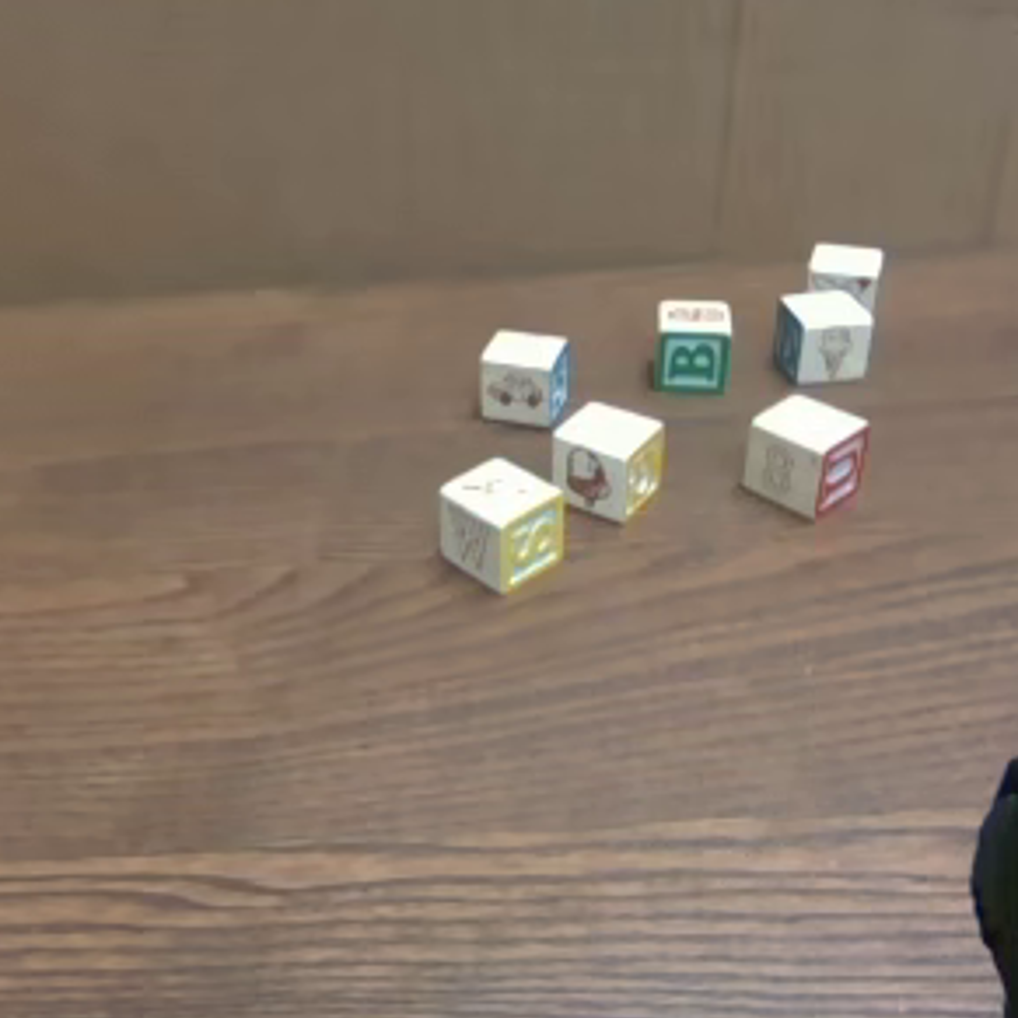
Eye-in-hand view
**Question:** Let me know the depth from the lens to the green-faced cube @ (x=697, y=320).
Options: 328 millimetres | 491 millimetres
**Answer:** 491 millimetres

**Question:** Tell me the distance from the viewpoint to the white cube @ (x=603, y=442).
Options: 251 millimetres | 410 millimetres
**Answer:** 410 millimetres

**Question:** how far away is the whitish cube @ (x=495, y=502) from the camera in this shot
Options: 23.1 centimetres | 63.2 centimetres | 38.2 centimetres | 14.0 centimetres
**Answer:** 38.2 centimetres

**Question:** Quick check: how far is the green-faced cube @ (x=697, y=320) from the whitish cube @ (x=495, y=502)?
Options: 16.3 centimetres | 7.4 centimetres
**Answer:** 16.3 centimetres

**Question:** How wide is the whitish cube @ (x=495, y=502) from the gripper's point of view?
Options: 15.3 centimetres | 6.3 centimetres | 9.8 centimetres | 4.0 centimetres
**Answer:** 4.0 centimetres

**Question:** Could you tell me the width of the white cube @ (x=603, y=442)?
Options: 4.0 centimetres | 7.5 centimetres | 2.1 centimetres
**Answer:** 4.0 centimetres

